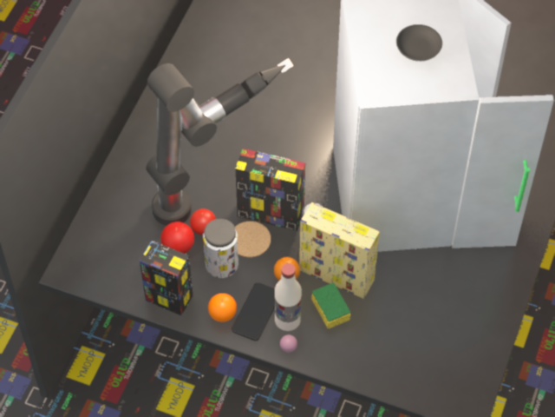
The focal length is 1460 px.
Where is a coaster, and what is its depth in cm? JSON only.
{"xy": [252, 239], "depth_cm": 352.7}
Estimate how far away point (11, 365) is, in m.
4.087
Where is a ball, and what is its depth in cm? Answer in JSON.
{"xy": [288, 343], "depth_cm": 333.5}
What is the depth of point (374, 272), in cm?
342.8
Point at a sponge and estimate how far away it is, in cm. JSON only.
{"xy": [330, 305], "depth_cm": 338.9}
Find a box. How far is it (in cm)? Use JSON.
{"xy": [270, 188], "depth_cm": 342.3}
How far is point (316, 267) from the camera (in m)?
3.432
